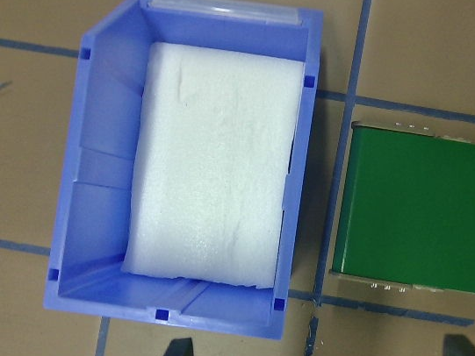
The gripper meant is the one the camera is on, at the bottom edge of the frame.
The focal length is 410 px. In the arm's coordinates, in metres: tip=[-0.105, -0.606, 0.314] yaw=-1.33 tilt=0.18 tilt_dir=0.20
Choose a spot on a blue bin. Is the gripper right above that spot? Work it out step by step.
Blue bin: pixel (86, 281)
Where the gripper would land: (294, 267)
Error right in the image ≈ -0.197 m
Error up in the image ≈ 0.000 m
Image right, in the arm's axes = (cos(yaw), sin(yaw)) = (cos(-1.33), sin(-1.33)) = (0.238, -0.971)
Image up, in the arm's axes = (-sin(yaw), cos(yaw)) = (0.971, 0.238)
Move = error right * image right + error up * image up = -0.197 * (0.238, -0.971) + 0.000 * (0.971, 0.238) = (-0.047, 0.191) m
Goal = tip + move = (-0.105, -0.606) + (-0.047, 0.191) = (-0.152, -0.415) m
Length of the move = sqrt((-0.047)^2 + 0.191^2) = 0.197 m
Lined up (within 0.02 m)? 0.197 >= 0.02, so no
